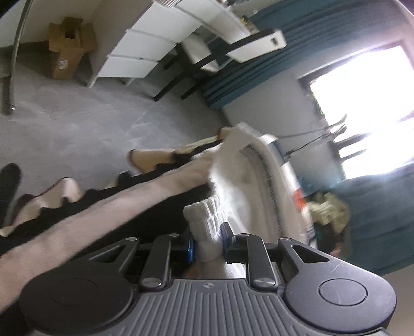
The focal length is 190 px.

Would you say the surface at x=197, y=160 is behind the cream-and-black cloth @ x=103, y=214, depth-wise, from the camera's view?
Yes.

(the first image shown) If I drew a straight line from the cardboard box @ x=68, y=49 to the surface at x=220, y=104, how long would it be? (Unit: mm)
Approximately 1471 mm.

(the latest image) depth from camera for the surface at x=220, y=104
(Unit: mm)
Approximately 1814 mm.

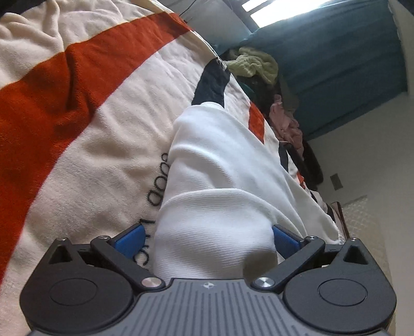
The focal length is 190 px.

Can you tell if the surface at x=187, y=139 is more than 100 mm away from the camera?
Yes.

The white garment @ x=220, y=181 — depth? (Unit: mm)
Approximately 144 mm.

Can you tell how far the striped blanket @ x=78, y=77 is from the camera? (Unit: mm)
Approximately 134 mm.

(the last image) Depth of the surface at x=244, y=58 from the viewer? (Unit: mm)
Approximately 1146 mm.

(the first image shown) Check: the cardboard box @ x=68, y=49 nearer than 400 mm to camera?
No.

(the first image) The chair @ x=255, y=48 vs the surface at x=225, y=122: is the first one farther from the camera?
No.

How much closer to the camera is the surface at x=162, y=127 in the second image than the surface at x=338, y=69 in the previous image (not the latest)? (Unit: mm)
1101 mm.

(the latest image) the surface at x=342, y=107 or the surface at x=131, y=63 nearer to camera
The surface at x=131, y=63.

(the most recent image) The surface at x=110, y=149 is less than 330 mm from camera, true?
Yes.

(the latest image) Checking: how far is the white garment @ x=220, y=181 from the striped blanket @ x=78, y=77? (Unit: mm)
Approximately 168 mm.

